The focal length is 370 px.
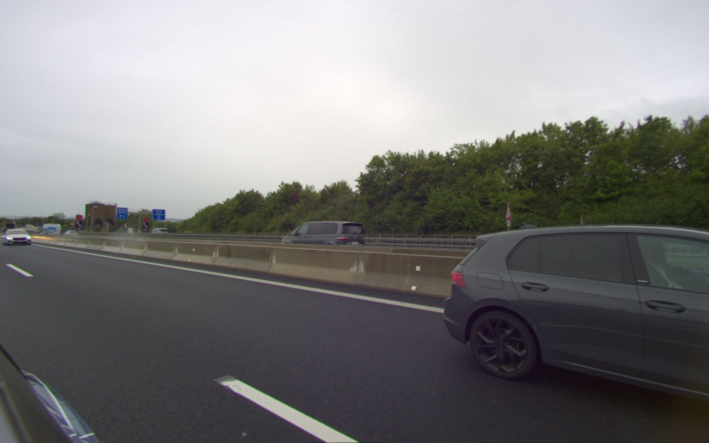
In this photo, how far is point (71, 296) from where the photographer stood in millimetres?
8103

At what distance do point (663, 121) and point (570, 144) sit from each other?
926cm

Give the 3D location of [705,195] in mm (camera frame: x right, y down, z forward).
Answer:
(30072, -2023, 31089)

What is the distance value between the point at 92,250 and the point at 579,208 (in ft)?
143

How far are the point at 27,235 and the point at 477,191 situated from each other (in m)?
49.3

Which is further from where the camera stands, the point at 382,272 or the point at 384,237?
the point at 384,237

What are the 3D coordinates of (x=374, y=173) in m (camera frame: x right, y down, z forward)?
(4.17, -7.46, 60.63)

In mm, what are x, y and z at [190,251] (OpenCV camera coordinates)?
(-6432, 1217, 14949)

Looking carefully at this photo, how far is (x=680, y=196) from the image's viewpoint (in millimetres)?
32896

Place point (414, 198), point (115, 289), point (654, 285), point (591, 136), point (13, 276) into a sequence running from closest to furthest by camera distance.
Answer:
point (654, 285) → point (115, 289) → point (13, 276) → point (591, 136) → point (414, 198)

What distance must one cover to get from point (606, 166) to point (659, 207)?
273 inches

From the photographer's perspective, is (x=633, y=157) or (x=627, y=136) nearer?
(x=633, y=157)

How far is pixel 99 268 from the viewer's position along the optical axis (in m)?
13.8

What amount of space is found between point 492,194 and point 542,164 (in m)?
7.19

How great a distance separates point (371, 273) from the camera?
8.70 metres

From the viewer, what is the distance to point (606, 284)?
3.00m

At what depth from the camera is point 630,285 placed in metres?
2.79

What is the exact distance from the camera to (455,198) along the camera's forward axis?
47.2 metres

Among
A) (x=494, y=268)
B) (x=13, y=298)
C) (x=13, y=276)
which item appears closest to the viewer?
(x=494, y=268)

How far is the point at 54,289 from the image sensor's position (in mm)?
9089

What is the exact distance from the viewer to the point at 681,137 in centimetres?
3677

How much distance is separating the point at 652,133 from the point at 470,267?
5164cm

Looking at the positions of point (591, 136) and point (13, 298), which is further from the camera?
point (591, 136)
